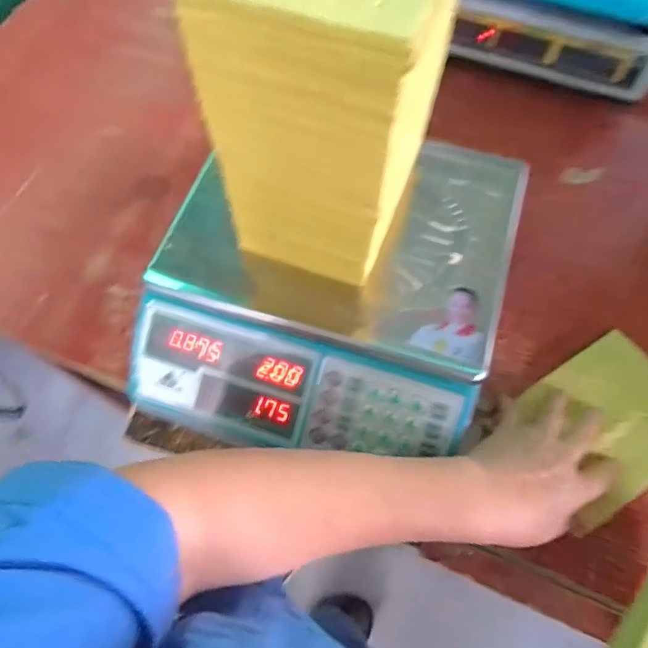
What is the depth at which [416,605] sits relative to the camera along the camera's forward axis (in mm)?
1135

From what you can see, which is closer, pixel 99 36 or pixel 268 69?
pixel 268 69

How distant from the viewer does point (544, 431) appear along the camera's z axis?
0.399m

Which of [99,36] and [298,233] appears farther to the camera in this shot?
[99,36]

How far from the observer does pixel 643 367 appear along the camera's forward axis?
45.0cm

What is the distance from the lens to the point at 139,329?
16.82 inches

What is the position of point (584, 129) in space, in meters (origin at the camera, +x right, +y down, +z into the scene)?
(0.330, -0.246, 0.602)

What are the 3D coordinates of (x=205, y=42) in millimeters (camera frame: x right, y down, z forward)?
(-63, -148, 250)

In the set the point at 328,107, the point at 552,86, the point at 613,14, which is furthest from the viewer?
the point at 552,86

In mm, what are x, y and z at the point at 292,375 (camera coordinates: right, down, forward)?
(-27, 44, 409)

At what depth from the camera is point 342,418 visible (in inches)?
15.78

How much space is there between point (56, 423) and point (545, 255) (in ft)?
4.408

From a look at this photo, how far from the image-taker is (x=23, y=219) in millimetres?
564

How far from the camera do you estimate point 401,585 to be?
114.5 cm

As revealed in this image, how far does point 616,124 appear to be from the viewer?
1.993ft

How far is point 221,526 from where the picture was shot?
0.871 ft

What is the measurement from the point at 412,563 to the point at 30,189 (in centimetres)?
110.4

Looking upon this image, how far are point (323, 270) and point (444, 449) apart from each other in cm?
17.7

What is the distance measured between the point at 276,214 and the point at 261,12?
15.2 cm

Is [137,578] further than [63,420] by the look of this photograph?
No

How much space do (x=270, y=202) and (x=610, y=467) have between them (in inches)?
14.04

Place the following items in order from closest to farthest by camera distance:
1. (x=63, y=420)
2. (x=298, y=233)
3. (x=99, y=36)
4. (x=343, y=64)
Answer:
(x=343, y=64), (x=298, y=233), (x=99, y=36), (x=63, y=420)

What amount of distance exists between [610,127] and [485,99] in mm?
161
